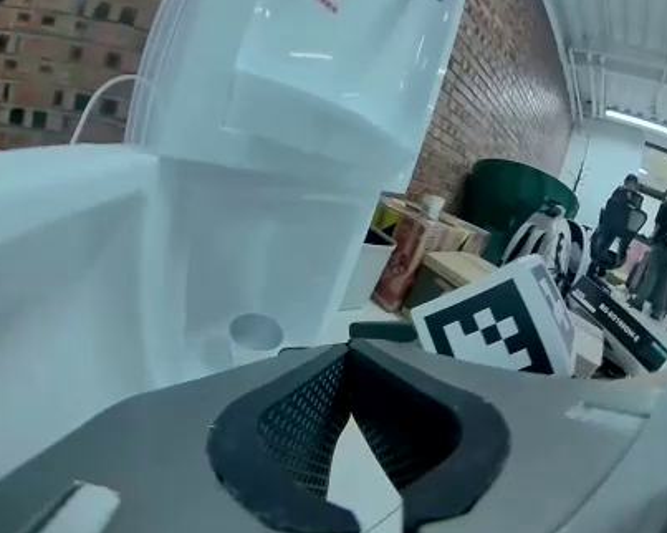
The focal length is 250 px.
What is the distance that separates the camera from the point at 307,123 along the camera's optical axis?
0.429ft

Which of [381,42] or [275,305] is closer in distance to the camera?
[381,42]

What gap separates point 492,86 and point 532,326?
1.693m

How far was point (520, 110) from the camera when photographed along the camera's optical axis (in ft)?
4.678

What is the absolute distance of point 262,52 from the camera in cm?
11.2

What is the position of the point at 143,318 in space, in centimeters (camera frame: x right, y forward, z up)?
(-11.2, 13.2, -3.6)

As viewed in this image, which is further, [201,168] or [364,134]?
[364,134]

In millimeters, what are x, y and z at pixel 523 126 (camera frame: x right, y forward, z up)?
(1639, 1577, 1103)

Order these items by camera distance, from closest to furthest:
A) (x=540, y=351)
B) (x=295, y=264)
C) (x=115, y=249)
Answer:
(x=115, y=249) < (x=540, y=351) < (x=295, y=264)

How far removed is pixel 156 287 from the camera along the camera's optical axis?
5.37 inches

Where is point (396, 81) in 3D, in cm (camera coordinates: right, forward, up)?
(6.5, 20.2, 18.3)

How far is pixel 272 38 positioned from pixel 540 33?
2670 mm

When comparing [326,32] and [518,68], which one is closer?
[326,32]

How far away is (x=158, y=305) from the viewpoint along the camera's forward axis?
0.478ft

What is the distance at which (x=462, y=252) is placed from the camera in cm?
81.8

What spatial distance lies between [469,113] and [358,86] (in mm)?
1357

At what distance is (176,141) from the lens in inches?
4.03

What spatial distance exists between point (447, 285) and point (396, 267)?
15.5 centimetres

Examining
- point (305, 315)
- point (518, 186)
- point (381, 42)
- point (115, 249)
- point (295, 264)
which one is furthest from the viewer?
point (518, 186)

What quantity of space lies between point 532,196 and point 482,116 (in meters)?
0.583

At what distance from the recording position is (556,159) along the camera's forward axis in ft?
9.065

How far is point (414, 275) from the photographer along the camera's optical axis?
723 millimetres

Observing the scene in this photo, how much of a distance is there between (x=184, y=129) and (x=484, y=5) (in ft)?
5.498
